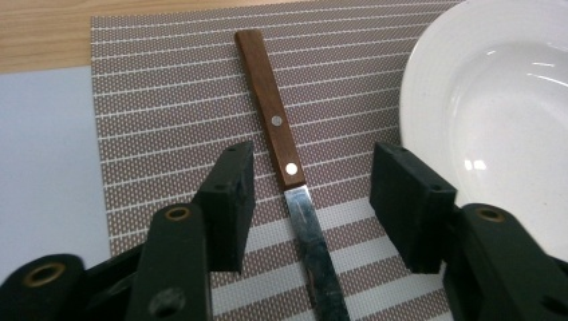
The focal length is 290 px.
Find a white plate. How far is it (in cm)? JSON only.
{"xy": [484, 96], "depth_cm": 18.8}
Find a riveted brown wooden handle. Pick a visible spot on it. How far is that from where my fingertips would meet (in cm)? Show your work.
Where the fingertips would meet: pixel (310, 165), depth ≈ 11.2 cm
Riveted brown wooden handle: pixel (249, 40), depth ≈ 17.6 cm
Ahead = object depth - fingertip depth = 17.6 - 11.2 = 6.4 cm
Right of the fingertips ≈ -3.1 cm
Down from the fingertips ≈ -7.5 cm
Distance = √(ahead² + right² + down²) = √(6.4² + (-3.1)² + (-7.5)²) = 10.3 cm
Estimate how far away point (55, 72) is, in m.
0.163
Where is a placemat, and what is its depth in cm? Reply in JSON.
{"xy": [174, 109], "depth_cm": 16.5}
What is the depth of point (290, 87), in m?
0.181
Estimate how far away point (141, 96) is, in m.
0.165
